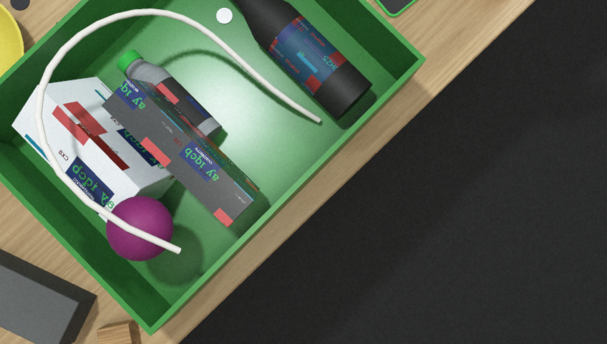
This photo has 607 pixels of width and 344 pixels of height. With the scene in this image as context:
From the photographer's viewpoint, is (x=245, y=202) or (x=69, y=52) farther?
(x=69, y=52)

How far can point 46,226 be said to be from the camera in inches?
23.73

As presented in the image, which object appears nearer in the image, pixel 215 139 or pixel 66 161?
pixel 66 161

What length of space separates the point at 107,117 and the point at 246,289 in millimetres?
757

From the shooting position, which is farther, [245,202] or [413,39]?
[413,39]

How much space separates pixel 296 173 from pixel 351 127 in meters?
0.136

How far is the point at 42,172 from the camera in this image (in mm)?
724

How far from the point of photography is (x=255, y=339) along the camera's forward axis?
4.361ft

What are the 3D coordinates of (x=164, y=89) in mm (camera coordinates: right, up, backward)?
(-161, 95, -684)

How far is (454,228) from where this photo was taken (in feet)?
4.424

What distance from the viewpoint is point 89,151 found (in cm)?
61.6

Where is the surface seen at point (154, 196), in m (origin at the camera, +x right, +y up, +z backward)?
(-0.173, -0.029, -0.689)

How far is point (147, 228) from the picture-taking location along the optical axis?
576mm

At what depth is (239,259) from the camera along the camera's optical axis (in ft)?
2.362

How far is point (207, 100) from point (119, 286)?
24.7cm

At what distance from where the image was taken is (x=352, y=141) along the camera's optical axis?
731 millimetres

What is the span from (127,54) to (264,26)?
16.6 centimetres
